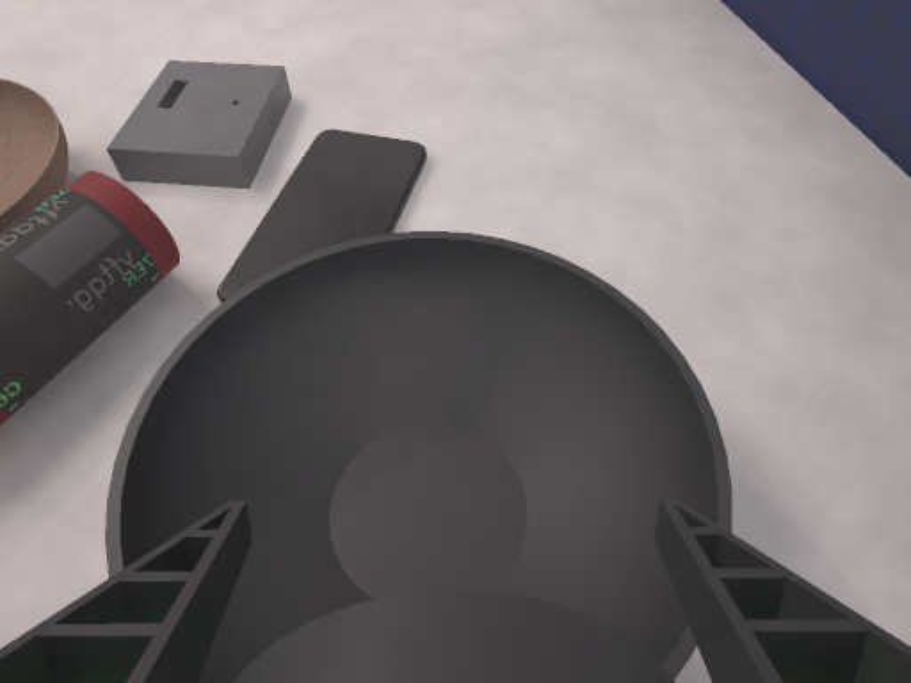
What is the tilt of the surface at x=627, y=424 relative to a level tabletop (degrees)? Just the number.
46
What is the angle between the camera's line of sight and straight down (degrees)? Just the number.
37
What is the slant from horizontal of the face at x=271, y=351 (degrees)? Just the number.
51
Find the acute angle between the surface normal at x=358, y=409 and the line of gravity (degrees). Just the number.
32
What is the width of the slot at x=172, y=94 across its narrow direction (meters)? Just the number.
0.010
